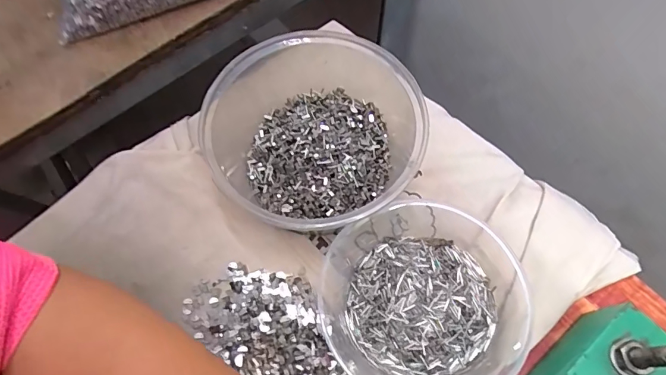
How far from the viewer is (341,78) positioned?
1.086ft

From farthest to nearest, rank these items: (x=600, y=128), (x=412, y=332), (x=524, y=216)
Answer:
(x=600, y=128)
(x=524, y=216)
(x=412, y=332)

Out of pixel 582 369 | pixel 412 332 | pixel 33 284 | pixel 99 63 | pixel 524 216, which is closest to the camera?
pixel 33 284

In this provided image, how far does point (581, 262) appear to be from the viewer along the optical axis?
0.982 ft

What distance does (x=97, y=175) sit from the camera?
34.7 centimetres

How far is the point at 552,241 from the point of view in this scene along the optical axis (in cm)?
30.4

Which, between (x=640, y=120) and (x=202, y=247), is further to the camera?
(x=640, y=120)

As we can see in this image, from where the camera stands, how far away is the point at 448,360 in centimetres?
26.2

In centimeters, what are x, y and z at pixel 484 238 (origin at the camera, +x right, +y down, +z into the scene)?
(10.7, 3.6, 30.5)

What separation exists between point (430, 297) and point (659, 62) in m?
0.370

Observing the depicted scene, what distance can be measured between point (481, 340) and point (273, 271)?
0.144m

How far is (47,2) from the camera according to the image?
15.77 inches

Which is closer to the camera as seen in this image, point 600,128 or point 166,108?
point 166,108

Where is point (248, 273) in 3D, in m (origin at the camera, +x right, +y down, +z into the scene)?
(-0.060, 0.061, 0.305)

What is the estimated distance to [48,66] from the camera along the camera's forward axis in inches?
14.46

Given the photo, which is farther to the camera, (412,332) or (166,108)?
(166,108)

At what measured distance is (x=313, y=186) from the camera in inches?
12.01

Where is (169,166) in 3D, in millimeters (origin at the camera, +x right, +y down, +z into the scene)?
(-129, -16, 339)

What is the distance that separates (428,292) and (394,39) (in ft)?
1.402

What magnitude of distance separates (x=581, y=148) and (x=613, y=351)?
1.147 feet

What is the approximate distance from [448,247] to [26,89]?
35.6 centimetres

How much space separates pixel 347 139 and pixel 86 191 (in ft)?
0.692

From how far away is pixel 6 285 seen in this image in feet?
0.639
